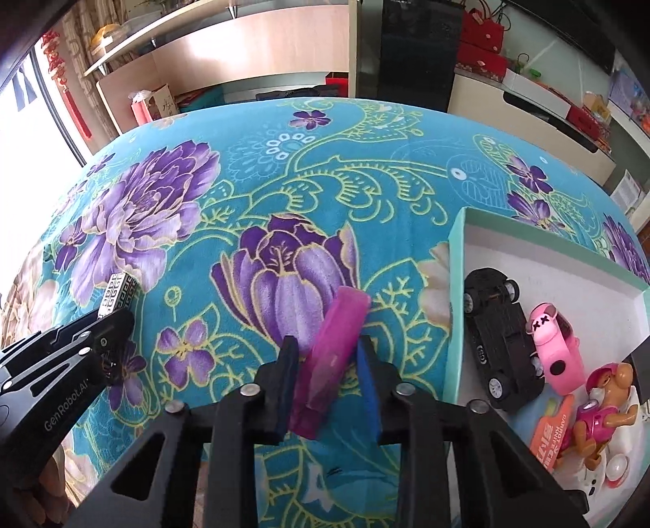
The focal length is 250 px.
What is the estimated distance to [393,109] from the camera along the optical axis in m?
0.23

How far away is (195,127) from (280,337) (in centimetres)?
30.1

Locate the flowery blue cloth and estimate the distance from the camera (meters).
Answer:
(284,171), 0.187 meters

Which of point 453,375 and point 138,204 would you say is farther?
point 138,204

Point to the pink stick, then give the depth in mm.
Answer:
(331,362), 113 mm

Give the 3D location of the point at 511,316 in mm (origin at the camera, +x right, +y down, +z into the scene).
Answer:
(93, 18, 97)

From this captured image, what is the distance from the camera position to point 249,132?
0.22 metres

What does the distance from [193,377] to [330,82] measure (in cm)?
138.7

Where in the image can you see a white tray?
(549,260)

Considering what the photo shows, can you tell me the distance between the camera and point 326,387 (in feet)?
0.35

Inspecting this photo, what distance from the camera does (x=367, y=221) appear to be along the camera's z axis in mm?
162

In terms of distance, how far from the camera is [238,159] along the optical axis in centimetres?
20.1

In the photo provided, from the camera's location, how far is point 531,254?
0.13 meters

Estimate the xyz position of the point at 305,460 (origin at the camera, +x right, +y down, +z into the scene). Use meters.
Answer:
(-0.009, 0.085, 0.095)

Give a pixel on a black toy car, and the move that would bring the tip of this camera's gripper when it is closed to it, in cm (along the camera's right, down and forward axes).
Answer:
(502, 345), offset (8.1, -0.6, -3.9)

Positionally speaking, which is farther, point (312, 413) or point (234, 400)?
point (312, 413)

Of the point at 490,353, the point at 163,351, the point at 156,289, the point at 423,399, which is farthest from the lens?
the point at 156,289

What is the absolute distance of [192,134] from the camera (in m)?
0.24

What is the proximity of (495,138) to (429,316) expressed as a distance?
0.838 feet

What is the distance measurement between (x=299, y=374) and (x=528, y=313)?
14.6cm

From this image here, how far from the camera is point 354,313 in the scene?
0.408 feet
